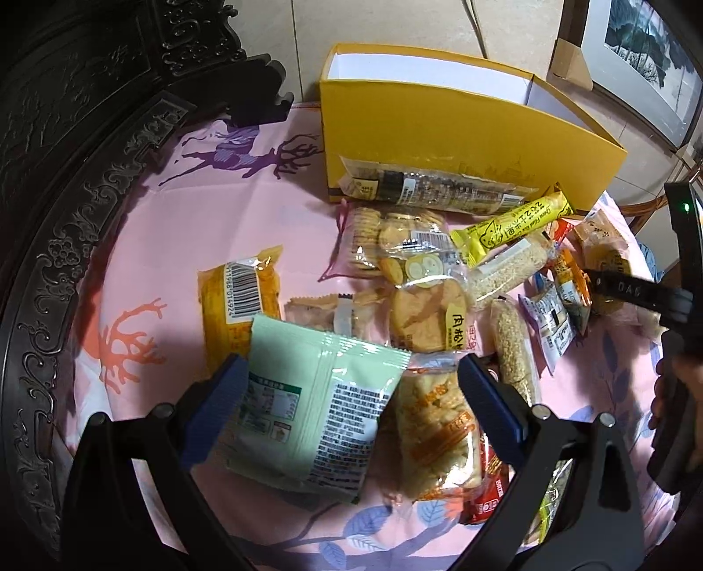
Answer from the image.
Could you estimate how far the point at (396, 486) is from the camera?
roughly 132 mm

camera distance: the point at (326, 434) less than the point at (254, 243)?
yep

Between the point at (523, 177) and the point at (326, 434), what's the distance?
roughly 267 mm

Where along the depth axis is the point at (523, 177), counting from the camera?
roughly 207 mm

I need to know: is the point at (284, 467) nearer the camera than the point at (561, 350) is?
yep

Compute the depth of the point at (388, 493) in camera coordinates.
roughly 130 mm

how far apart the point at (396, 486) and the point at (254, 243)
roughly 225 mm

